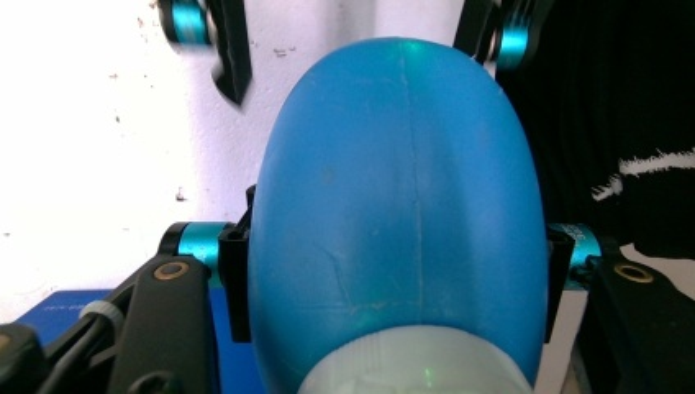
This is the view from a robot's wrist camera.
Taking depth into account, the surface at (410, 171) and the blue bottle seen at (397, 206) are seven millimetres apart.
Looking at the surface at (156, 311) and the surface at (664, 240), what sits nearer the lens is the surface at (156, 311).
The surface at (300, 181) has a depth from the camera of sixty-eight millimetres.
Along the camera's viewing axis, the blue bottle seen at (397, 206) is sixty-four millimetres out.
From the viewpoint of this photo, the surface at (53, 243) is three hundred eight millimetres away.
